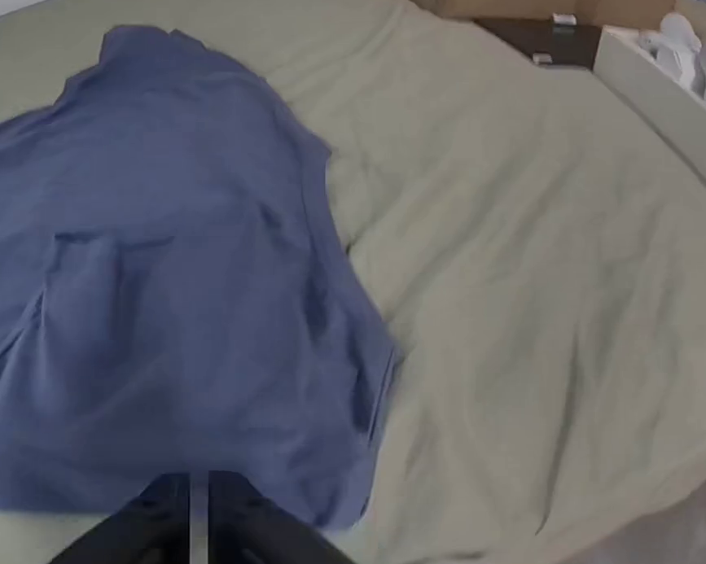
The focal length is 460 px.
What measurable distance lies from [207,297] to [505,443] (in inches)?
7.47

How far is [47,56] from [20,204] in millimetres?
392

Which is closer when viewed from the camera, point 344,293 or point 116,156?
point 344,293

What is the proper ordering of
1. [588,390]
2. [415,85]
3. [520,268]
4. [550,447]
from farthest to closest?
[415,85] > [520,268] > [588,390] > [550,447]

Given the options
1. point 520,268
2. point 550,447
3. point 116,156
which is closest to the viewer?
point 550,447

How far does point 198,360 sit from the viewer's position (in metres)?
0.239

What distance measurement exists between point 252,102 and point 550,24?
534 mm

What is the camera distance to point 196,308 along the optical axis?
262 mm

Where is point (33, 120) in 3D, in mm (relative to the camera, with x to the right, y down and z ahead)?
(-331, -182, 393)

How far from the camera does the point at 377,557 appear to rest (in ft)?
0.637

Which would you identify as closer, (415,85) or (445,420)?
(445,420)

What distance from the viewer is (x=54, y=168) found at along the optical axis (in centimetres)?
35.1

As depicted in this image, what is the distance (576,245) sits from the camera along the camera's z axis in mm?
332

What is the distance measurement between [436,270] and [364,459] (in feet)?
0.441

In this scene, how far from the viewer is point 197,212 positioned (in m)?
0.316

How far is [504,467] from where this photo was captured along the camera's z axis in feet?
0.742

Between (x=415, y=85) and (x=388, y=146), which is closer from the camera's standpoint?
(x=388, y=146)

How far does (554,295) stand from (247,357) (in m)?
0.204

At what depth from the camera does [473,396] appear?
250 millimetres

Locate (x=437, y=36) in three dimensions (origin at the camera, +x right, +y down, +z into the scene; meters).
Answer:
(0.130, -0.313, 0.558)

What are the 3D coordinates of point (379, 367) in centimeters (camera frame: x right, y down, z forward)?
(1.6, 4.6, 25.3)

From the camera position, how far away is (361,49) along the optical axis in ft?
1.685

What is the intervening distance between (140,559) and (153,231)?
10.67 inches
